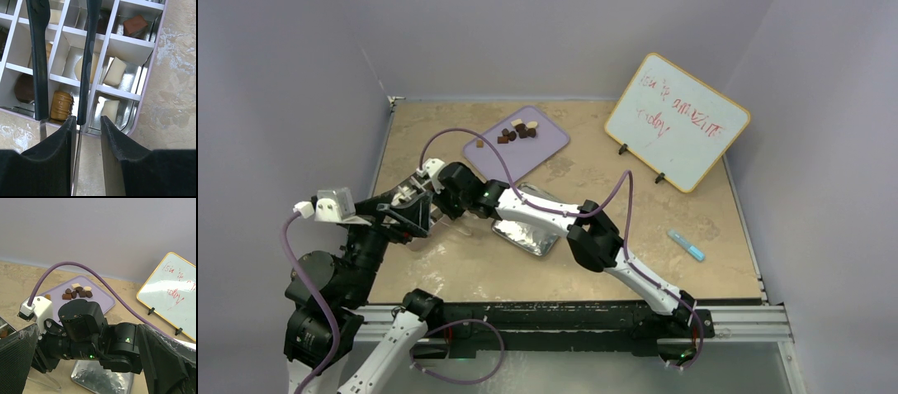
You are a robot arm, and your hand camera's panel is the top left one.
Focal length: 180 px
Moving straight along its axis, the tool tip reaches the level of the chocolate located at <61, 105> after 1.3 inches.
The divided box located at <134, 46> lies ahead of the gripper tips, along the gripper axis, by 2.4 inches.
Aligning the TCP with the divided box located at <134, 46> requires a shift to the right.
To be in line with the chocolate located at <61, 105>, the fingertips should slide 1.1 inches left.
